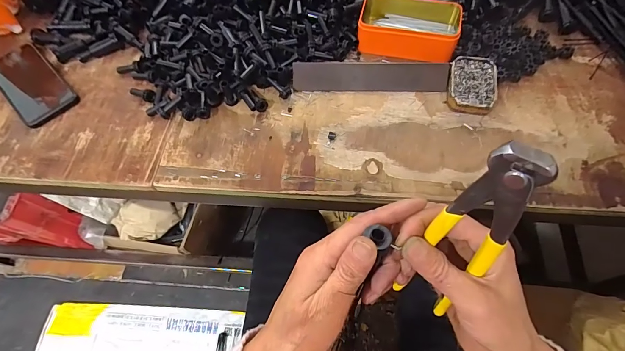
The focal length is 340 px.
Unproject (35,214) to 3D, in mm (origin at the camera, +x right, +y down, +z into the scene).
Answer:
(-622, 89, 792)

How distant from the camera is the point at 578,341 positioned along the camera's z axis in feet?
1.373

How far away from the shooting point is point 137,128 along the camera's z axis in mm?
477

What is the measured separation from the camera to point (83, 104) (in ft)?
1.640

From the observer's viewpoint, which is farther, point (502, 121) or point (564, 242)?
point (564, 242)

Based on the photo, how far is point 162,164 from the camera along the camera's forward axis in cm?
44.7

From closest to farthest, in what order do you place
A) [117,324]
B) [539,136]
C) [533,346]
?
[533,346] → [539,136] → [117,324]

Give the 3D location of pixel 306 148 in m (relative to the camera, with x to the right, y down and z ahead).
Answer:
(-0.007, -0.035, 0.445)

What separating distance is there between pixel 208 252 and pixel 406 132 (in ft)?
2.748

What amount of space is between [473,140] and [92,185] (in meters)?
0.496

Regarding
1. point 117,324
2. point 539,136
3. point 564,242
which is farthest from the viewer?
point 117,324

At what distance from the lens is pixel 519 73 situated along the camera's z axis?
1.504 feet

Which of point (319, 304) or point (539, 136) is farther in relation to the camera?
point (539, 136)

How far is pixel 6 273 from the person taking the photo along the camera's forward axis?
1108 mm

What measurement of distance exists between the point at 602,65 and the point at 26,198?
1073 millimetres

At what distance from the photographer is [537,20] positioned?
1.690 feet

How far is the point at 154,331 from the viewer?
1.027 meters

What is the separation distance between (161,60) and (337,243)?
425mm

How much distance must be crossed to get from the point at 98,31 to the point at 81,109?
0.138 m

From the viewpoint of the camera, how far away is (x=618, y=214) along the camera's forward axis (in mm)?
376

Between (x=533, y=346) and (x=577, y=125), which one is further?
(x=577, y=125)

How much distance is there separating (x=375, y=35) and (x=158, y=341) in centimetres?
102.9

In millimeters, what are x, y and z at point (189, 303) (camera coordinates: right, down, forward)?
(-382, 399, 1061)
